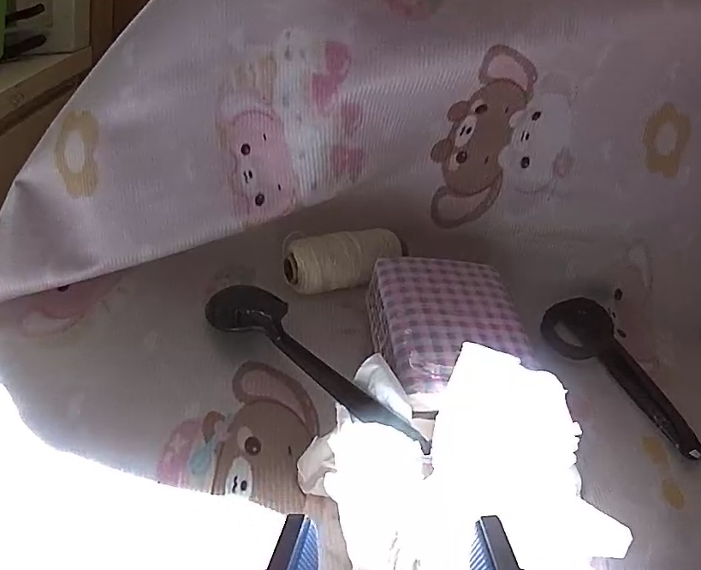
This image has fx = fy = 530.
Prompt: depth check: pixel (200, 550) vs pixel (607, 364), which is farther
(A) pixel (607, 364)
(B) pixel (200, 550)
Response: (A)

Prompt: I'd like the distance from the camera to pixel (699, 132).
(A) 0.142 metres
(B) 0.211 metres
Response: (B)

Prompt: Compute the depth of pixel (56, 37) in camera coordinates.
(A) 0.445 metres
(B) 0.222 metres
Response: (A)

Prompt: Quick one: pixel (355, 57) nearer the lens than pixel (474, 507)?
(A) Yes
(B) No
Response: (B)

